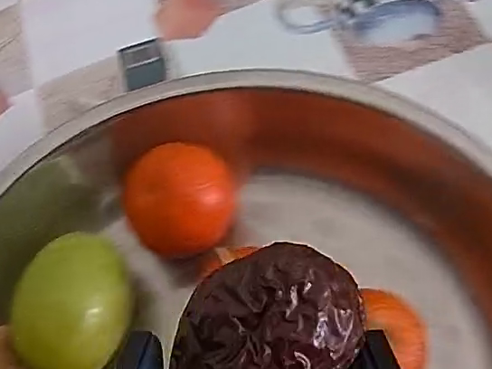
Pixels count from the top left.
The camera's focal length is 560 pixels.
Input: Find the elongated wrinkled date. Give the pixel, then the depth in millimetres. Don't guess: give "NOT_FOUND" if it isn't shown.
Output: x=258, y=363, 99 mm
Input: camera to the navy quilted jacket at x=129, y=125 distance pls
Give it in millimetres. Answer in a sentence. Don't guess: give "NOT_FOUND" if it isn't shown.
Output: NOT_FOUND
